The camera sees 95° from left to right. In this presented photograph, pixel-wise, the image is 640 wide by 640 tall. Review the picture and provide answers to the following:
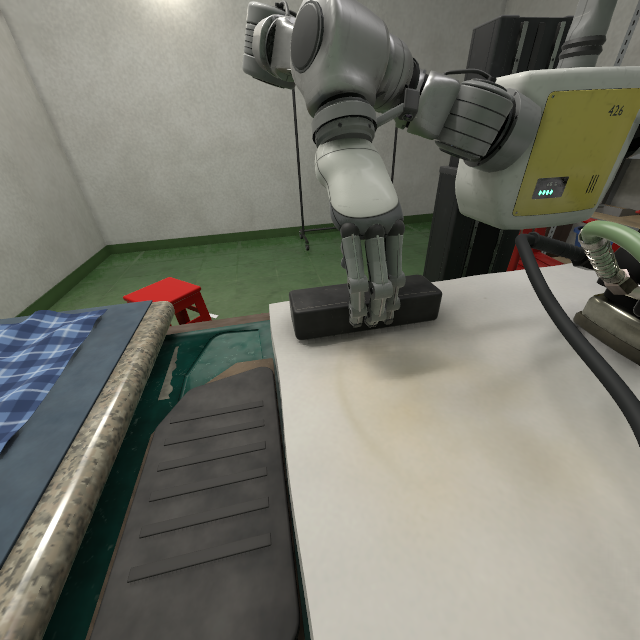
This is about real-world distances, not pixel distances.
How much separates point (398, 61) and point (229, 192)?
308.8 centimetres

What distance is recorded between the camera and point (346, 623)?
14.6 cm

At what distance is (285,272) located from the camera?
2.501 meters

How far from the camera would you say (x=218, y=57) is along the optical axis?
8.077ft

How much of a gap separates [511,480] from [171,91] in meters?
3.419

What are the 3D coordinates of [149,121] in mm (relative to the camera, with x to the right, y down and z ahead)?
(-1515, -1764, 2588)

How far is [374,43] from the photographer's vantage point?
0.881ft

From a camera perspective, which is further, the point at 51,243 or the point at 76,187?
the point at 76,187

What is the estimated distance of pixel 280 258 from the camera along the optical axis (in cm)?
278.5

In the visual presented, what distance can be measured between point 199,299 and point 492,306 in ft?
3.880

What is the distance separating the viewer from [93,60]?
2.322 m

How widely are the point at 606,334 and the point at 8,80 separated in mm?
3524

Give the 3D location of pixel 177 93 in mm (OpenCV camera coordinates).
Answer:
(-1237, -1967, 2529)

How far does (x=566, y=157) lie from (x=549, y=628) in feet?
2.424

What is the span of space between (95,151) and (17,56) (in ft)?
2.243

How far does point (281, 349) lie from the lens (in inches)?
13.05

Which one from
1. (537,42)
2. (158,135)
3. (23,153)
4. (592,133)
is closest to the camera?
(592,133)

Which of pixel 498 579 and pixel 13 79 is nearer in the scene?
pixel 498 579

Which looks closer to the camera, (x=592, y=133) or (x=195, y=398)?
(x=195, y=398)

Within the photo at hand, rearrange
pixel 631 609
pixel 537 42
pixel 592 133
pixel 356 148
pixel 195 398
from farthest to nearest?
pixel 537 42 > pixel 592 133 > pixel 195 398 > pixel 356 148 > pixel 631 609

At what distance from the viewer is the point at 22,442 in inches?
9.29

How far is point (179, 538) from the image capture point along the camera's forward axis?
208mm

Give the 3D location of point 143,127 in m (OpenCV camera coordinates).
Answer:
(-1.577, -1.720, 2.601)
